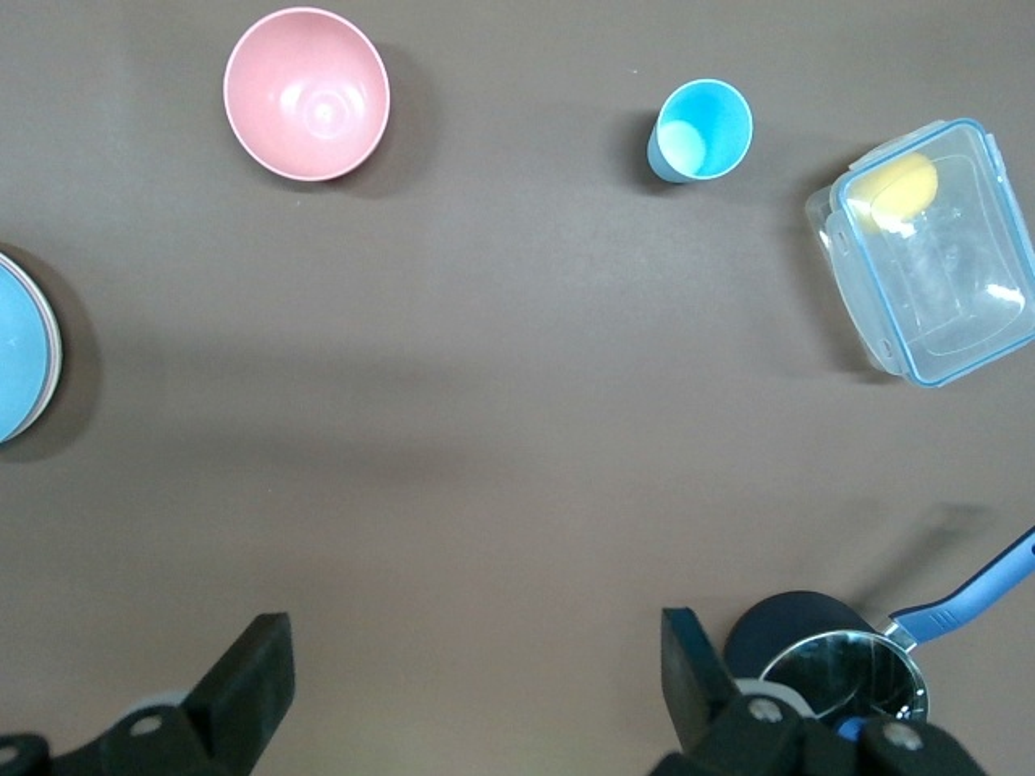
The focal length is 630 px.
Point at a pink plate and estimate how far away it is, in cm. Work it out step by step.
Pixel: (308, 80)
Opposite edges: (249, 152), (364, 36)
Size in the image = √((364 - 249)² + (152 - 36)²) = 163 px
Actual size ≈ 13.8 cm
Distance = focal length × actual size / size in the image = 630 × 13.8 / 163 = 53.3 cm
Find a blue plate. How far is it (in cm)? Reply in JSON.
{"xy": [29, 343], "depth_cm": 55.4}
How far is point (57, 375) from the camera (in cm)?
56.4
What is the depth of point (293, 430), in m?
0.605
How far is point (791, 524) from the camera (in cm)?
63.4
